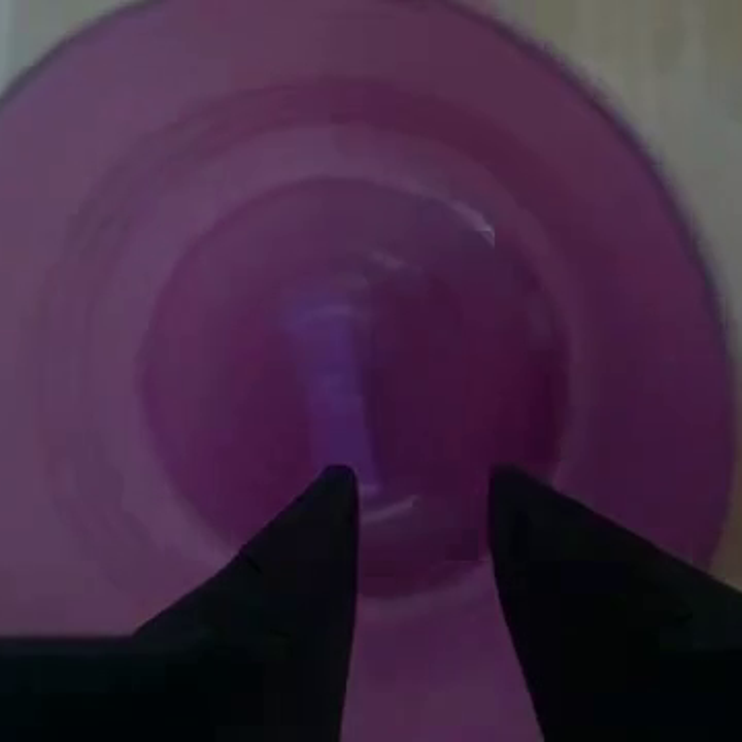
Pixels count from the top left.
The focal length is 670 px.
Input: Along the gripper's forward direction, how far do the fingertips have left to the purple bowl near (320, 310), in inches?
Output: 1.4 in.
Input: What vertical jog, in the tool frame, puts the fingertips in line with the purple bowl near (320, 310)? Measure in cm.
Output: Up: 2.2 cm.
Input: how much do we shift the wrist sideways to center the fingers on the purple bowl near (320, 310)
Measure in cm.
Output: Left: 2.0 cm.
